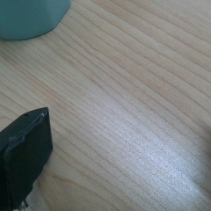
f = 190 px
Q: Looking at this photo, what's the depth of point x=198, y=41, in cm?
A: 13
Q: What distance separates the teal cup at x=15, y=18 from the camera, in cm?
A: 13
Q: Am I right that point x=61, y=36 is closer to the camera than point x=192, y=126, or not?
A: nope
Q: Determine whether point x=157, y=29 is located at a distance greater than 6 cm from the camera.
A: yep
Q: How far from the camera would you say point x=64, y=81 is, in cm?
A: 12
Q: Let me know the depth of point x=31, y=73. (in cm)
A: 13
